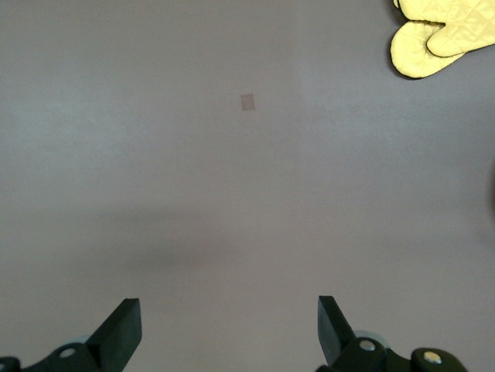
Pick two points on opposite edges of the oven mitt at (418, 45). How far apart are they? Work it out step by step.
Actual size ≈ 9.9 cm
Edges: (404, 25), (436, 71)
Apparent size = √((436 - 404)² + (71 - 25)²) = 56 px
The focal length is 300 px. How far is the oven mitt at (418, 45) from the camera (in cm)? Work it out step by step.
Depth = focal length · actual size / apparent size = 300 · 9.9 / 56 = 53.0 cm
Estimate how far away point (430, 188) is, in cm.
56.0
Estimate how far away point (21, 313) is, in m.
0.615
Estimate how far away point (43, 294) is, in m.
0.609
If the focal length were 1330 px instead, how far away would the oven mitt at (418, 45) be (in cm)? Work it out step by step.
Depth = focal length · actual size / apparent size = 1330 · 9.9 / 56 = 235.1 cm
